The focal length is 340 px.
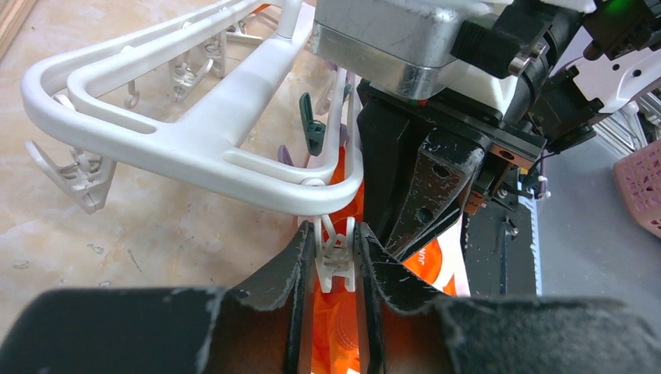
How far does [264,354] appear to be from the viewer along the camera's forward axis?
0.06 metres

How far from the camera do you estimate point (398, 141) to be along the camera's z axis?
136 millimetres

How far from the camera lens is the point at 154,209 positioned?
0.26 meters

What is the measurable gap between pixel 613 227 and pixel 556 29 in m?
0.60

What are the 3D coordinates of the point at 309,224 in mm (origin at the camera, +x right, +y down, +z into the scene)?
(-11, 15, 139)

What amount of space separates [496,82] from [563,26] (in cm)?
8.6

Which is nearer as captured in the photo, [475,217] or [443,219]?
[443,219]

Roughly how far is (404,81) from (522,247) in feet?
1.44

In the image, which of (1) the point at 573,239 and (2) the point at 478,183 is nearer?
(2) the point at 478,183

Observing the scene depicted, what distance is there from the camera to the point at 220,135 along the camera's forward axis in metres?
0.14

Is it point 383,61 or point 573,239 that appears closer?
point 383,61

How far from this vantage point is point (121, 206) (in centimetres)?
24.7

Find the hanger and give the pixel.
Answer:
(202, 147)

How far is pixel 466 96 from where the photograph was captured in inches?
5.08

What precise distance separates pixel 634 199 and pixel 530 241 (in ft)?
1.14

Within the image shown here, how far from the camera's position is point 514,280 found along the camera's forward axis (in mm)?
409

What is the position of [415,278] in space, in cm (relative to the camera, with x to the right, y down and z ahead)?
(2.1, 2.4, 8.7)

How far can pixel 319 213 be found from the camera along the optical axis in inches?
5.15
